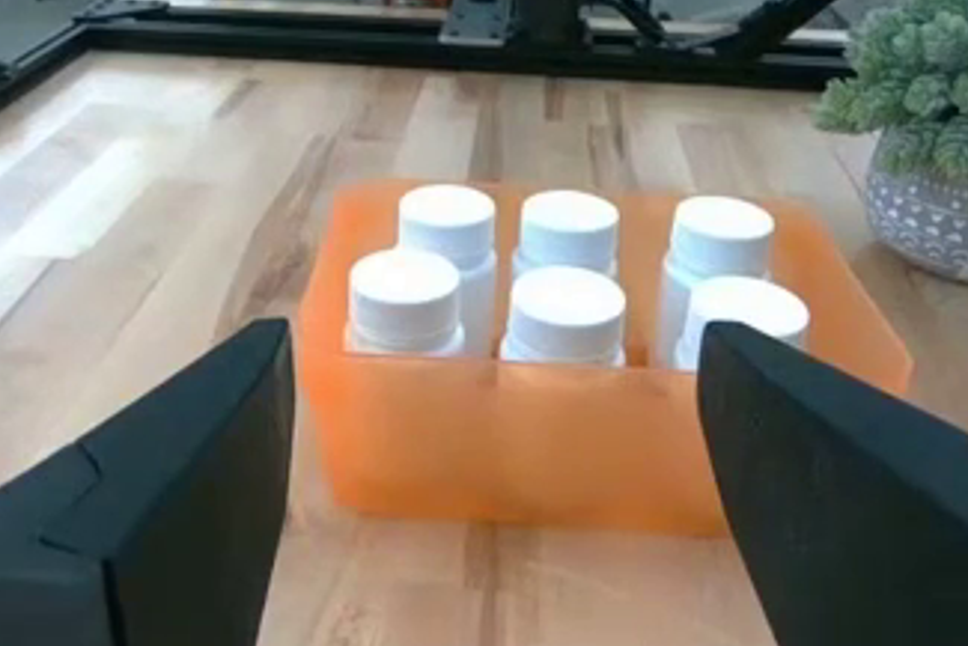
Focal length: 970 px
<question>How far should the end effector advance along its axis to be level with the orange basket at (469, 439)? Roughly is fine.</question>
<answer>Still 0.15 meters.</answer>
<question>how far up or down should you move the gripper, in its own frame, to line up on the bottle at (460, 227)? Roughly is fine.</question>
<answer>Move 0.07 meters down.</answer>
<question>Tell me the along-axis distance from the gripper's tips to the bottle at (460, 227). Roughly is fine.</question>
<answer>Approximately 0.22 meters.</answer>
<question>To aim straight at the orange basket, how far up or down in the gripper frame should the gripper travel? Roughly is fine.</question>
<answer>I'd say 0.11 meters down.</answer>
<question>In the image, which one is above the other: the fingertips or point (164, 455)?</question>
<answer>In the image, the fingertips are above point (164, 455).</answer>
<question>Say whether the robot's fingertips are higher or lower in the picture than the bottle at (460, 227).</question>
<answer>In the picture, the robot's fingertips appear lower than the bottle at (460, 227).</answer>
